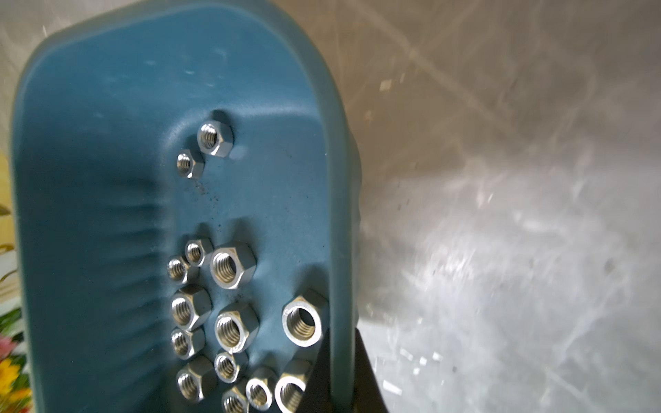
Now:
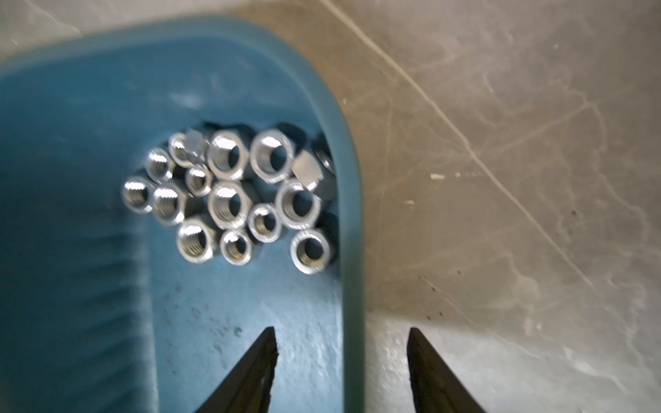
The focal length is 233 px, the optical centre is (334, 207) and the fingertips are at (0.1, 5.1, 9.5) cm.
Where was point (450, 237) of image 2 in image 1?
[405, 137]
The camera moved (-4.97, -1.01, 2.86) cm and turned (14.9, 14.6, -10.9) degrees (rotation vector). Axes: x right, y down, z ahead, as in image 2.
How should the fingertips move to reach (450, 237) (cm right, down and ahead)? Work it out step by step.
In image 1: (405, 137)
Lens distortion: small
Corrected for the turn = (405, 137) rotated by (-14.9, -14.6, 10.9) degrees = (348, 209)
Disparity in x = 348 - 450 = -102 px
Pixels from centre = 348 - 334 = 14 px
Depth = (focal length * move right - pixels from centre * move ahead) / disparity = (233 * (-4.97) - 14 * 2.86) / (-102) = (-1158.01 - 40.04) / (-102) = -1198.05 / (-102) = 11.7 cm
Right of the camera = (x - centre x) * depth / focal length = (450 - 334) * 11.7 / 233 = 5.8 cm
Down from the camera = (y - centre y) * depth / focal length = (237 - 207) * 11.7 / 233 = 1.5 cm
From the fingertips = (right, down, depth) - fingertips = (5.8, 1.5, 11.7) - (0.1, 5.1, 9.5) = (5.7, -3.6, 2.2) cm
Would the fingertips close on that exact spot? no
